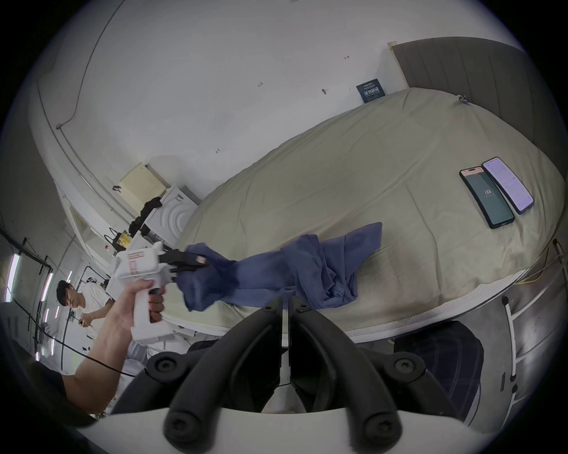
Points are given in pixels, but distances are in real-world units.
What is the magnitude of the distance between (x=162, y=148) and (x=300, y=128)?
136.1cm

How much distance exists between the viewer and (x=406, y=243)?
25.4 cm

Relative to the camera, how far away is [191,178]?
155.0 cm

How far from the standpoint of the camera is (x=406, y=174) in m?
0.333

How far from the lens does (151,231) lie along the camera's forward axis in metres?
1.154

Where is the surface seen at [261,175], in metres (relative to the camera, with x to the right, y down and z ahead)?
(-0.124, -0.290, 0.902)

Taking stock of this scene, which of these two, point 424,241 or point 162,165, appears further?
point 162,165

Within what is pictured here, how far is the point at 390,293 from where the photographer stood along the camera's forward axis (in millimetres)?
228

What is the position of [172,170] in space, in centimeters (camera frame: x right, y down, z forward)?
(-119.9, -61.4, 148.3)

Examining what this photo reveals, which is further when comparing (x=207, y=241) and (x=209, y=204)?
(x=209, y=204)

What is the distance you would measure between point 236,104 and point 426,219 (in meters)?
1.330

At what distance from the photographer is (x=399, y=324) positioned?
8.27 inches

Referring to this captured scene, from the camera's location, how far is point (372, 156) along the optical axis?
0.446 meters

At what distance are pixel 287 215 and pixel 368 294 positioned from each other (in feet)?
1.109

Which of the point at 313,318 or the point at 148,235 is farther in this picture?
the point at 148,235

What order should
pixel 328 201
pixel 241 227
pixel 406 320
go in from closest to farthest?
pixel 406 320 < pixel 328 201 < pixel 241 227

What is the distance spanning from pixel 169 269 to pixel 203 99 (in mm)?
1328

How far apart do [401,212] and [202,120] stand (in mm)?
1488

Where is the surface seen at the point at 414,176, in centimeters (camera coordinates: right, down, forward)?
(31.5, -12.2, 31.3)

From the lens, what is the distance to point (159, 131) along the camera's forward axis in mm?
1140

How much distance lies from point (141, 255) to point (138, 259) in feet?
0.036

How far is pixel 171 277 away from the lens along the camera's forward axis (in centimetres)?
30.6

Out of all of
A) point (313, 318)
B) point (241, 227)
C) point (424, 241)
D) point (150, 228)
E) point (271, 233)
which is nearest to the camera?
point (313, 318)
